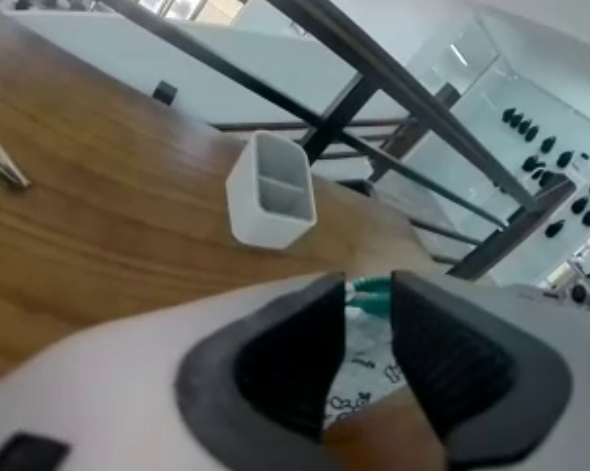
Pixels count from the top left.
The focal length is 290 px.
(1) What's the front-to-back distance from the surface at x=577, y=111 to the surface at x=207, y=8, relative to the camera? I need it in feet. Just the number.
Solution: 10.4
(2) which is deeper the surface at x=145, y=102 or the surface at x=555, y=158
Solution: surface at x=555, y=158
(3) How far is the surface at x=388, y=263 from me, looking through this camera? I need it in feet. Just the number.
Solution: 1.8
